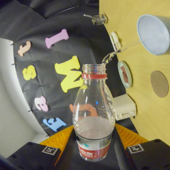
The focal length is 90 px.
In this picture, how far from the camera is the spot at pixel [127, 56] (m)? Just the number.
0.447
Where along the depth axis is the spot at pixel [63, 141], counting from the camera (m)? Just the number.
0.087
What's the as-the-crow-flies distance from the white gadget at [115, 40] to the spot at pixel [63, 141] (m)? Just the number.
0.632
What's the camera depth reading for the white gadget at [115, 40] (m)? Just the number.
0.515
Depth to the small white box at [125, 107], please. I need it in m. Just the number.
0.526
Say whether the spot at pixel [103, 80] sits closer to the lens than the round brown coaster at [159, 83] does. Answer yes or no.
Yes.
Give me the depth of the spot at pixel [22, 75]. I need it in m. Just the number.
1.097
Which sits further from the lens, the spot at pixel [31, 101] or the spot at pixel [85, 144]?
spot at pixel [31, 101]
